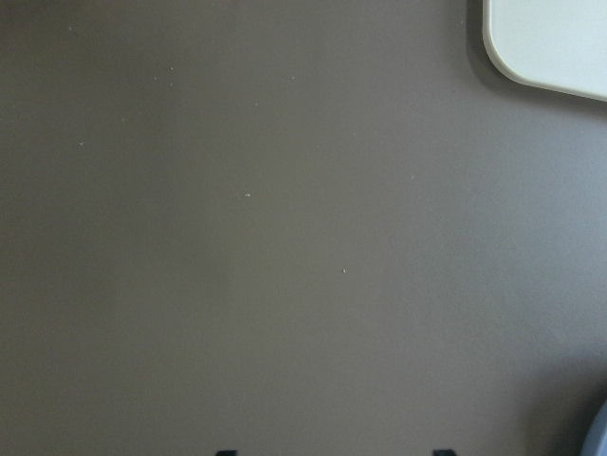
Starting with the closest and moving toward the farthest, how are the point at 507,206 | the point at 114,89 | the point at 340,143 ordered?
the point at 114,89 → the point at 340,143 → the point at 507,206

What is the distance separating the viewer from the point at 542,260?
30.5 cm

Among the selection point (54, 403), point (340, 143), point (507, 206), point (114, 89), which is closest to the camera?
point (54, 403)

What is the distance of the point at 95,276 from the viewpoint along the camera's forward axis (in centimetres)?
23.7

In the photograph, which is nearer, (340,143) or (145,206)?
(145,206)

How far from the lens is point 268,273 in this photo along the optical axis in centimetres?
25.9

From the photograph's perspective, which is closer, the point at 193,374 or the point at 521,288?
the point at 193,374

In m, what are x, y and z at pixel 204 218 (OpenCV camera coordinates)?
(-0.057, -0.007, 0.254)

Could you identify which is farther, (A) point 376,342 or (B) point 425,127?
(B) point 425,127

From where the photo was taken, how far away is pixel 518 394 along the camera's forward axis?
289 mm

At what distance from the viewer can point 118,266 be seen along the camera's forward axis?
241 millimetres

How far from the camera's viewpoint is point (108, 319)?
237 mm

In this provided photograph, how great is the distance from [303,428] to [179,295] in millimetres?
104

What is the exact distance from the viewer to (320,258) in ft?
0.878

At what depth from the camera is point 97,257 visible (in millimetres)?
239

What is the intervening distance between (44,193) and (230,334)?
0.127 metres

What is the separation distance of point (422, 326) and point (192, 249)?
0.150 m

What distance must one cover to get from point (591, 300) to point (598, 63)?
0.566 feet

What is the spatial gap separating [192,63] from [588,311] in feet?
1.028

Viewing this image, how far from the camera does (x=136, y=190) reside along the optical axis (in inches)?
9.73

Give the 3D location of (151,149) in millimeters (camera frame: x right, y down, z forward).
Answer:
(-87, -46, 252)

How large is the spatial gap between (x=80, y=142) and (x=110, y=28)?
0.070 meters

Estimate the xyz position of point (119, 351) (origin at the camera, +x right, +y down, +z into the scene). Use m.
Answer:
(-0.099, 0.065, 0.236)
